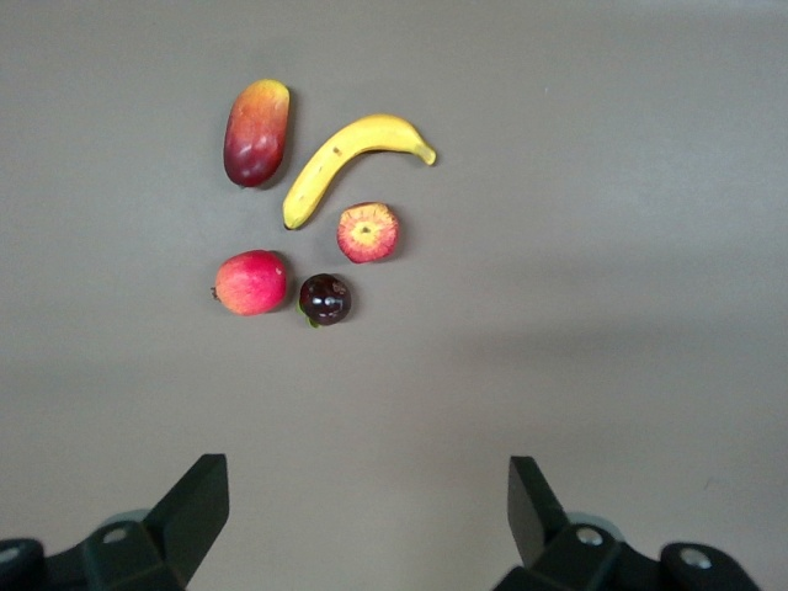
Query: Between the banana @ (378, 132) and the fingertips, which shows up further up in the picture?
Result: The banana @ (378, 132) is further up in the picture.
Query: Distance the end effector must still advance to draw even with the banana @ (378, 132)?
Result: Projected onto the approach axis, the distance from the fingertips to the banana @ (378, 132) comes to 38.5 centimeters.
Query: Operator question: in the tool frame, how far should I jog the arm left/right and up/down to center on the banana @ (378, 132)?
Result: To line the gripper up with the banana @ (378, 132) in its own frame, it should move 1.2 centimeters to the left and 21.6 centimeters up.
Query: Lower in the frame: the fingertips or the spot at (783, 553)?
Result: The spot at (783, 553) is lower in the frame.
